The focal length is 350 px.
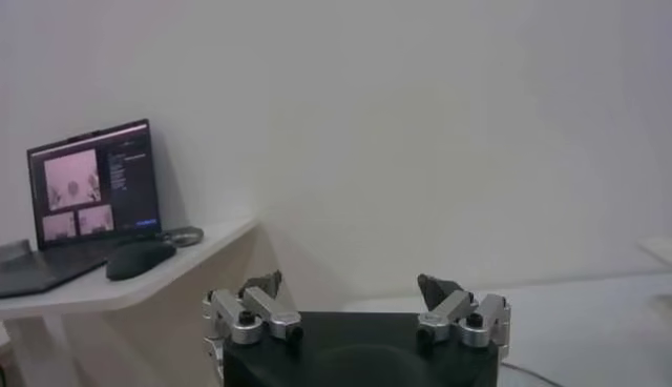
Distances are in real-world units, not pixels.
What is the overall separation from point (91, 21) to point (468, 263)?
0.970 meters

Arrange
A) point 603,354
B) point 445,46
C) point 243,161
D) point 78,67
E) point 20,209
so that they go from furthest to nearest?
point 20,209 → point 78,67 → point 243,161 → point 445,46 → point 603,354

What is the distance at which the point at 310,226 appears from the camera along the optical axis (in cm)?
72.8

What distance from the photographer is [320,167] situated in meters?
0.699

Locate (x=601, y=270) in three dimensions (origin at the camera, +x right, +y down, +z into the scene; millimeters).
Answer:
(461, 132, 599)

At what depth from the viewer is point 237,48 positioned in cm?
70.0

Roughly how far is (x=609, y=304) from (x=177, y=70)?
0.902 m

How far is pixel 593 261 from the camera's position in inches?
23.68

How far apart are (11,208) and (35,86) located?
34.5 centimetres

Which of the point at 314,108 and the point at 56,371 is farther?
the point at 56,371

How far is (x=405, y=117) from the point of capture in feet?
2.105

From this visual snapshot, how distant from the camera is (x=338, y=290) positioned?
73.8 centimetres

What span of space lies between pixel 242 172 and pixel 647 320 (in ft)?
2.372

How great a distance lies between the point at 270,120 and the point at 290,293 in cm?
37.9

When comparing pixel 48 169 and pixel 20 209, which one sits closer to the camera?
pixel 48 169

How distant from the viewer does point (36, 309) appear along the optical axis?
1.514 ft

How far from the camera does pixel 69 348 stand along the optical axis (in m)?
0.976

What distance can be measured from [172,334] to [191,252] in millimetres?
451

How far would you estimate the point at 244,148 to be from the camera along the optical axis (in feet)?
2.414

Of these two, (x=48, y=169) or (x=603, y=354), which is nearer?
(x=603, y=354)

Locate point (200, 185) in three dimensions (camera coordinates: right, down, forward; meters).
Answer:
(-0.311, -0.021, 0.778)

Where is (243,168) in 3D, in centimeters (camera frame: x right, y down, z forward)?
(-20.4, -5.6, 74.4)

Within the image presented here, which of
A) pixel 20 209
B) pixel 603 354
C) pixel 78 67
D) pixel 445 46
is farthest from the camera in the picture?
pixel 20 209
